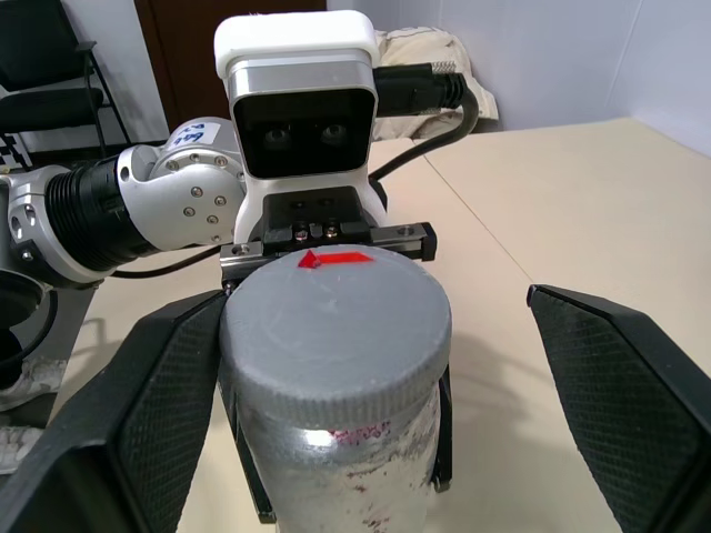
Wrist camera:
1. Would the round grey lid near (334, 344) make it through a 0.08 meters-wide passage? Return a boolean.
True
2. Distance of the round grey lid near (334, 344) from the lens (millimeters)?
Around 82 millimeters.
